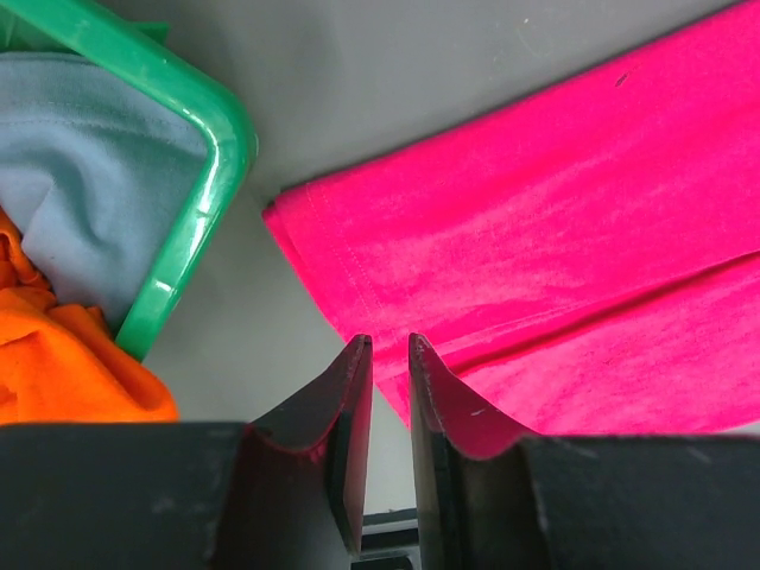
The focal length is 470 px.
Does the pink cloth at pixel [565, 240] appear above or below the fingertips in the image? above
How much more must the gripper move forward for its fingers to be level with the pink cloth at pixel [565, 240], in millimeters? 70 millimeters
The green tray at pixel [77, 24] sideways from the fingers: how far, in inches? left by 3.1 inches
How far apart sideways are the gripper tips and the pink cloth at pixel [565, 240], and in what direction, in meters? right by 0.080 meters
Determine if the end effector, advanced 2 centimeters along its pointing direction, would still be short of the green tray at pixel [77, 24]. yes
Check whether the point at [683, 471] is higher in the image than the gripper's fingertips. no
